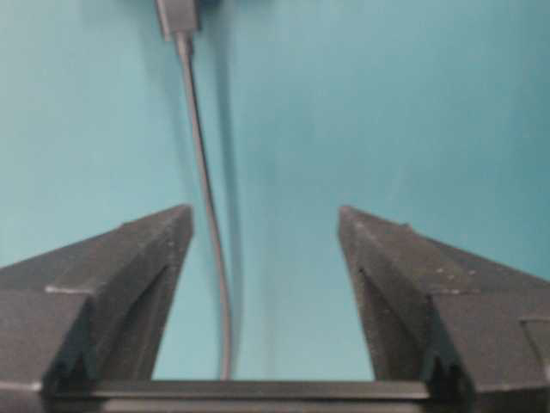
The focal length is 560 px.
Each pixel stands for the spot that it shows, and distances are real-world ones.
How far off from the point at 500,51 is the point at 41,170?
181 mm

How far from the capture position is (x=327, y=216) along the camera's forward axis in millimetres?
219

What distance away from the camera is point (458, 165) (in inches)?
8.80

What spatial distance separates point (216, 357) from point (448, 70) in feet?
0.475

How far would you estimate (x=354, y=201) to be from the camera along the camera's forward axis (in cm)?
22.0

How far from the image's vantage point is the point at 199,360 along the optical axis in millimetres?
221

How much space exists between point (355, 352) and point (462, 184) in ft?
0.265

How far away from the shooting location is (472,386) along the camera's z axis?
0.219ft

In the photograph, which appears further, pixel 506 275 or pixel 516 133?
pixel 516 133

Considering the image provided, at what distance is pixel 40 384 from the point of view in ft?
0.213

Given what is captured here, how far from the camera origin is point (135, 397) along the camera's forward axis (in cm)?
7.2

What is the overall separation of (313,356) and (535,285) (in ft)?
0.491

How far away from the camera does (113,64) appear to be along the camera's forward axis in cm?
20.0

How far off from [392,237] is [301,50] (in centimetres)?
11.6

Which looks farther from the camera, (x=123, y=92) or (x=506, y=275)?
(x=123, y=92)

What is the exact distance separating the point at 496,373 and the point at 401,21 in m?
0.173

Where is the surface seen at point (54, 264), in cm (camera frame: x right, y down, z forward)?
(-3.7, 0.8, 9.4)

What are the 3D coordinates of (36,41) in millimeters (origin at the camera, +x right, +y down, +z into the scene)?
(-82, -60, 195)

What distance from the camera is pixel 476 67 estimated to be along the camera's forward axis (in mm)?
219

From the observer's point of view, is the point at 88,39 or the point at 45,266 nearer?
the point at 45,266

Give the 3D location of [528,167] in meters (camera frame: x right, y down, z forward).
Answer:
(0.105, -0.019, 0.228)
